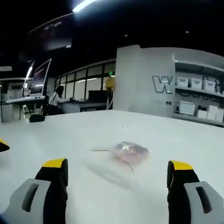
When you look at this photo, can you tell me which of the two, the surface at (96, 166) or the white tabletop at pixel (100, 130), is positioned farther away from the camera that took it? white tabletop at pixel (100, 130)
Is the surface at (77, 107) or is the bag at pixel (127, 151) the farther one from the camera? surface at (77, 107)
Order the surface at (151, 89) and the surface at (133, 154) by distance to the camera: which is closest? surface at (133, 154)
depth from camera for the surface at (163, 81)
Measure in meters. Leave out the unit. 2.289
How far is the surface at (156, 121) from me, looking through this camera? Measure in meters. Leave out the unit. 0.641
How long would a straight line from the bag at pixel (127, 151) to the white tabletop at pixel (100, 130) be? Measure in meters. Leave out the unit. 0.205
